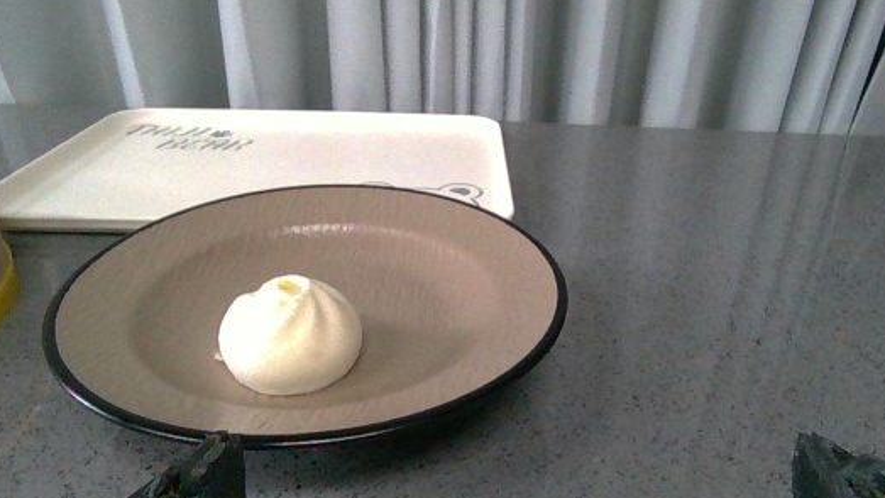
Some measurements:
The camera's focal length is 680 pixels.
Prompt: fingertips to the white bun, forward component along the gripper's pointing direction only? No need to be exact. Tell me briefly.
Response: I'd say 0.14 meters.

Prompt: need to line the fingers up with the white bun, which way, left or right? Tell me briefly.
Response: I'm going with left.

